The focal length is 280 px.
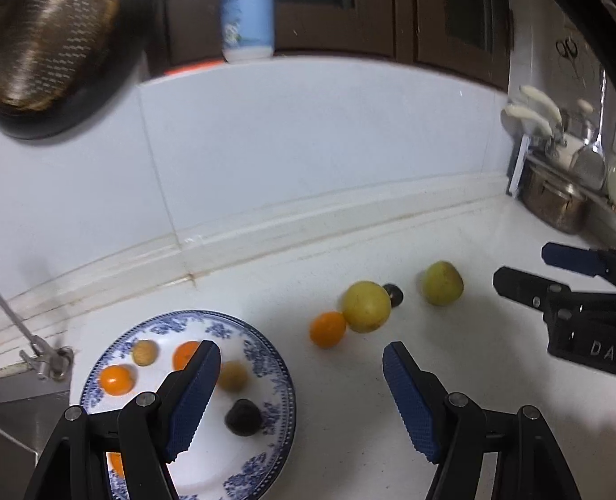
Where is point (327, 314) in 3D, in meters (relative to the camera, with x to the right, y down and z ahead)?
(0.018, 0.060, 0.249)

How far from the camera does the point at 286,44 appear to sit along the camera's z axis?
0.959 ft

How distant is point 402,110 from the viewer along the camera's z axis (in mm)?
342

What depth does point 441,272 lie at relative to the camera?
0.268 metres

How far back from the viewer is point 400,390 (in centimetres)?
8.6

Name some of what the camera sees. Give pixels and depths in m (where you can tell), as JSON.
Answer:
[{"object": "yellow apple", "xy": [366, 306], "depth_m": 0.241}, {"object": "blue-patterned white plate", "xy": [260, 444], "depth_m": 0.167}, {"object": "green apple", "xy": [442, 283], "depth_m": 0.264}, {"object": "dark plum", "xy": [393, 294]}]

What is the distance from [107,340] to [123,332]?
2.6 centimetres

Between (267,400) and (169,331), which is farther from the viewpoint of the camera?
(169,331)

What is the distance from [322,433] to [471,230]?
40.0 cm

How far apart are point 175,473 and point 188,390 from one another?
159mm

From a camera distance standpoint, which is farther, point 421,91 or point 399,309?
point 421,91

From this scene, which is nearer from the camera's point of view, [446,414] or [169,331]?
[446,414]

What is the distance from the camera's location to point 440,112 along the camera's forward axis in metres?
0.366

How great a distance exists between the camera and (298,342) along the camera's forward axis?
25.7 centimetres

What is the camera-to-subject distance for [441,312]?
27.9cm

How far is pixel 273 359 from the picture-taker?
0.227 m

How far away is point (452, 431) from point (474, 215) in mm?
501

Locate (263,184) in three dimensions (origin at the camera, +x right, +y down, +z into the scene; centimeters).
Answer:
(-5.4, -8.1, 32.7)
